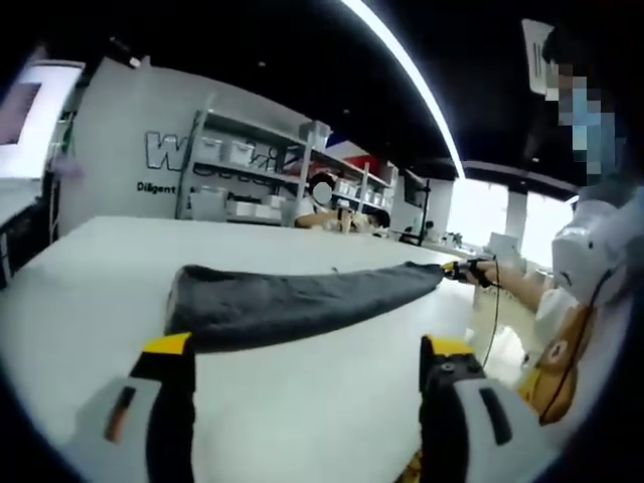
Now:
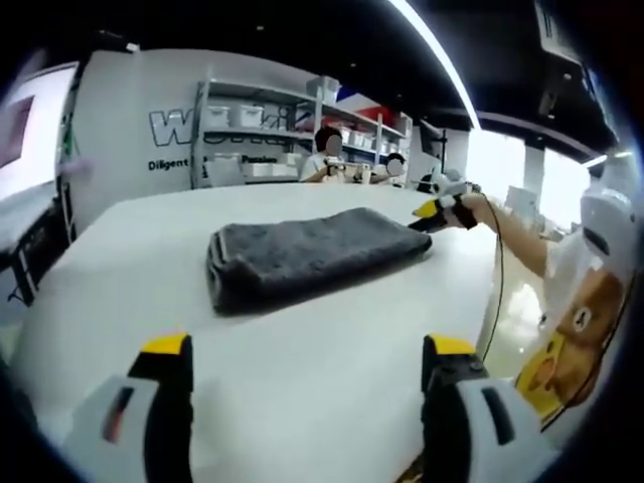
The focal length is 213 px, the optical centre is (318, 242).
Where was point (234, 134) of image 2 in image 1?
[223, 169]
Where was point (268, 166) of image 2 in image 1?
[251, 206]
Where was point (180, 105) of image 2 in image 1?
[176, 130]
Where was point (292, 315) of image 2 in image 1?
[247, 361]
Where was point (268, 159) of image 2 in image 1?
[253, 199]
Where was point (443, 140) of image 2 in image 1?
[426, 190]
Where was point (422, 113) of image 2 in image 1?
[408, 162]
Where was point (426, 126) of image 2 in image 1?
[410, 176]
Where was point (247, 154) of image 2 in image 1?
[233, 191]
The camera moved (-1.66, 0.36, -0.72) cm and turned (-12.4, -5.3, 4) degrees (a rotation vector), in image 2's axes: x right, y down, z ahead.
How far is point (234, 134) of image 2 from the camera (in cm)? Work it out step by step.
Match in image 1: (223, 169)
Lens distortion: too large to triangulate
Estimated depth ≈ 239.4 cm
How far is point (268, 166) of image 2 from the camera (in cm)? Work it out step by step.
Match in image 1: (251, 206)
Lens distortion: small
Corrected for the turn = (251, 206) rotated by (12.4, 5.3, -4) degrees = (265, 162)
Disparity in y = 162 - 166 = -4 px, too small to triangulate
Estimated depth ≈ 236.5 cm
